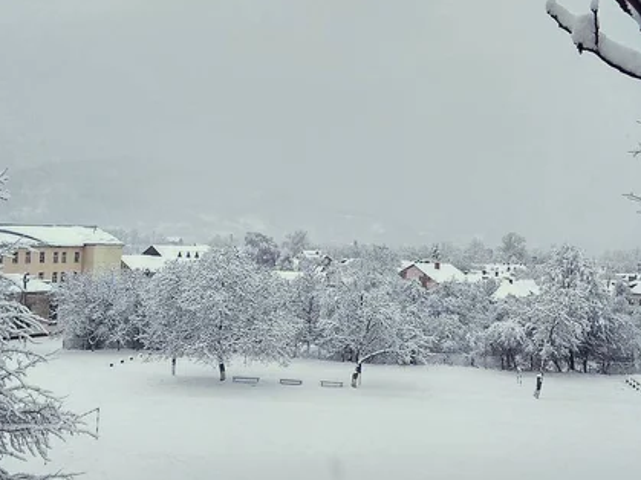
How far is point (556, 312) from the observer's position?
108 ft

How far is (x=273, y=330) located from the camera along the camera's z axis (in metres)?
28.3

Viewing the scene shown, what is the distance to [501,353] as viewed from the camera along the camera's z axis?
36753 mm

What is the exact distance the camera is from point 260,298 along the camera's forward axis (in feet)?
97.2

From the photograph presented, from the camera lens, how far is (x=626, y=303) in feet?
122

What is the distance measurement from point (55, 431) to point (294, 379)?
874 inches

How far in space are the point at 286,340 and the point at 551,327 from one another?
14.5 meters

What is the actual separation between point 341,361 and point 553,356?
39.5 ft

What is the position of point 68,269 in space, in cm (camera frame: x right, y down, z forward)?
(-2120, 249, 5200)

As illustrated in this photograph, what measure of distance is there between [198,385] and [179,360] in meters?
8.64

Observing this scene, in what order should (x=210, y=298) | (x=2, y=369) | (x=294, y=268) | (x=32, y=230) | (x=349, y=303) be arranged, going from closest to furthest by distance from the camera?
(x=2, y=369), (x=210, y=298), (x=349, y=303), (x=32, y=230), (x=294, y=268)

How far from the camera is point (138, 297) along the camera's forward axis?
38255mm

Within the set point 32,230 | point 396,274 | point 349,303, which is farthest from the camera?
point 32,230

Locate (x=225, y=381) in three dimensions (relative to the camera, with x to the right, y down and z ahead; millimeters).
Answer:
(-4423, 6589, 29053)

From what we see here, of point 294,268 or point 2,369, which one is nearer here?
point 2,369

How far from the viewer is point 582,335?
3382 cm

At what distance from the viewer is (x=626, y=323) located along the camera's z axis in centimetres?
3525

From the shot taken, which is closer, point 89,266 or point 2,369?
point 2,369

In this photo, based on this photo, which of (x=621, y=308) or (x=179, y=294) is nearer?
(x=179, y=294)

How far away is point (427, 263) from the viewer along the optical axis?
56.2 meters

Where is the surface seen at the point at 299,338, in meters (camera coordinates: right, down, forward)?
(-1.33, 6.14, 38.71)

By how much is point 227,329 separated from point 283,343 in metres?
2.66

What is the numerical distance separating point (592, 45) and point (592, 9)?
83mm
